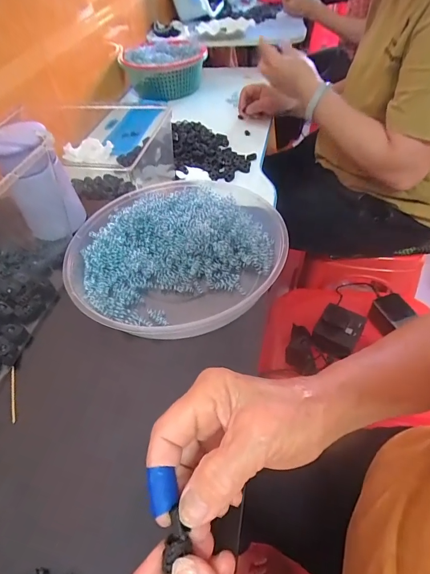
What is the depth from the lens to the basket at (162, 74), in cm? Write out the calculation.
Edge pixels: (118, 58), (206, 58)
True span across the line of sight ~ 25.2 cm
Span in the image = 206 - 118 = 88 px
Focal length ~ 350 px
Depth = focal length * true span / span in the image = 350 * 25.2 / 88 = 100.2 cm
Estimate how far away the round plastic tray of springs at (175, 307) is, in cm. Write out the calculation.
Edge pixels: (64, 259), (287, 259)
True span across the line of sight ~ 25.2 cm
Span in the image = 287 - 64 = 223 px
Depth = focal length * true span / span in the image = 350 * 25.2 / 223 = 39.6 cm
